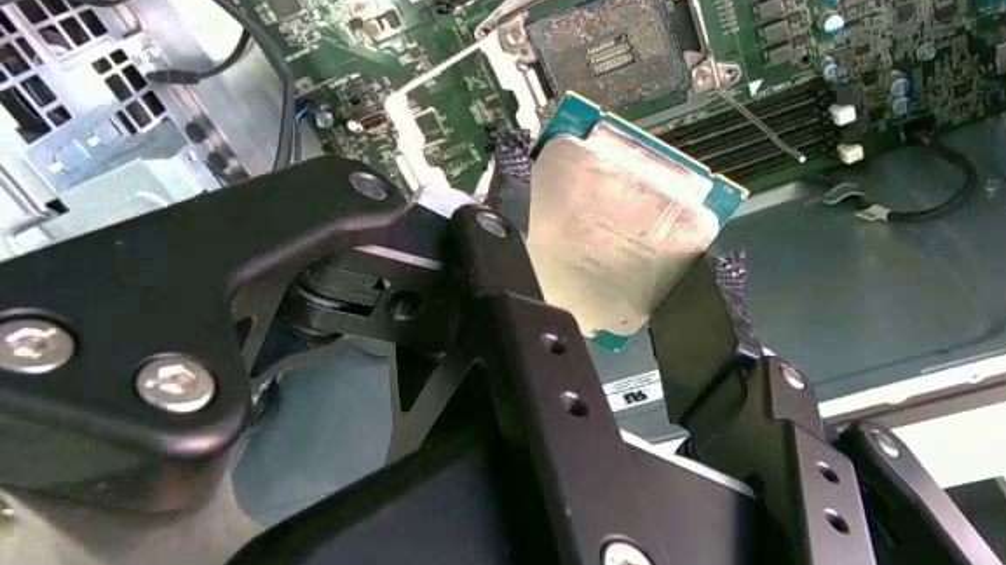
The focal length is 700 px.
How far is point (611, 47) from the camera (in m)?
0.30
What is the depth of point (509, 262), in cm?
10.4
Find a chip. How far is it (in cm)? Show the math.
Pixel: (611, 49)
Endpoints: (549, 79), (674, 30)
Apparent size = sqrt((674 - 549)^2 + (79 - 30)^2) = 134 px
Actual size ≈ 5.7 cm
Distance from the camera = focal length * actual size / apparent size = 700 * 5.7 / 134 = 29.8 cm
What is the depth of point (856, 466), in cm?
10.9
